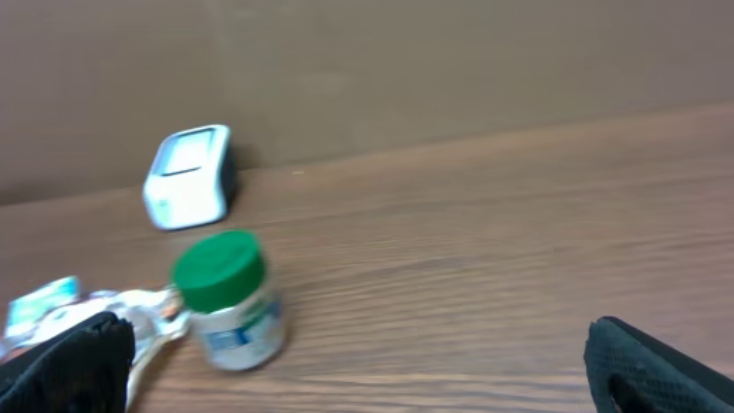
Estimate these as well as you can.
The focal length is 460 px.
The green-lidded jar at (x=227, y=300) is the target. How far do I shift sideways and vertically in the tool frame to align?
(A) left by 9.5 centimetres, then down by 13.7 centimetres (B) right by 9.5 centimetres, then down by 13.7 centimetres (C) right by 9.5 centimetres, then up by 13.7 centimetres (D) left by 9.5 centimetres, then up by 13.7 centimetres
A
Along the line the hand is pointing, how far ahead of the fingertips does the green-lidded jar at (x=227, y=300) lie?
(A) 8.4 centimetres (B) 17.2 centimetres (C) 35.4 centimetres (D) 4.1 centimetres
B
